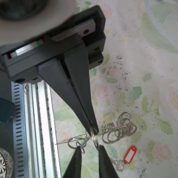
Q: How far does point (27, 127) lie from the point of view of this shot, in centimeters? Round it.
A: ~30 cm
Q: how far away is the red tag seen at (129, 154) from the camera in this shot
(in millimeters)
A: ~263 mm
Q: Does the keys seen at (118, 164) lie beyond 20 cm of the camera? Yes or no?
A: yes
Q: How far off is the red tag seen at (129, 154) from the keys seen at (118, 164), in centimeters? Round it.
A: ~4 cm
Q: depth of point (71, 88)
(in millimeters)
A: ~91 mm
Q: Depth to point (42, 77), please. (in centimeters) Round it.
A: ~9 cm
